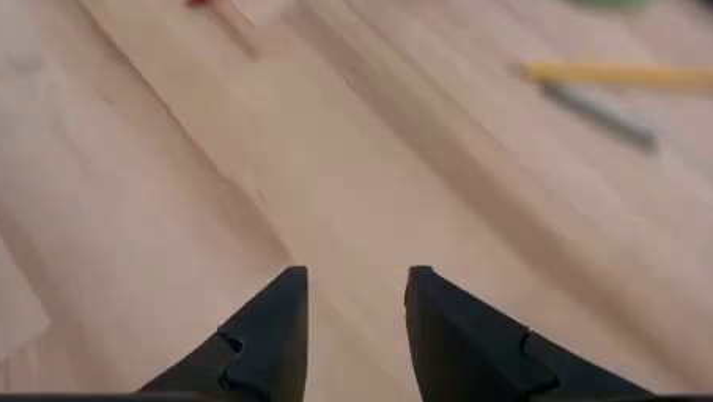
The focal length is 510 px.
**Question:** What's the depth of pixel 142,282 in this frame? Round it.
**Answer:** 0.31 meters.

**Question:** Who's closer to the camera, pixel 38,161 or pixel 543,19?
**Answer:** Pixel 38,161.

**Question:** Where along the depth axis is pixel 306,216, counting from the camera? Round it.
**Answer:** 0.33 meters.

**Question:** State how much farther from the camera pixel 710,89 is than pixel 351,267. Round it.
**Answer:** 0.07 meters.

**Question:** So how far is pixel 543,19 from pixel 142,282? Round it.
**Answer:** 0.36 meters.

**Question:** Depth estimate for pixel 389,22, please. Round it.
**Answer:** 0.40 meters.

